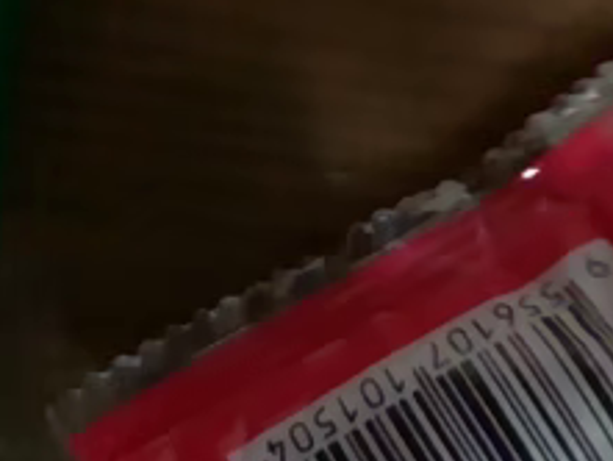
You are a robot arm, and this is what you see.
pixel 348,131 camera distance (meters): 0.097
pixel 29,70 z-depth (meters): 0.086
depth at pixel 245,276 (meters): 0.097
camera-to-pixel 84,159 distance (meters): 0.090
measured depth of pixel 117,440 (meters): 0.091
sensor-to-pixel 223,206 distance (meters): 0.095
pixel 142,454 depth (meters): 0.090
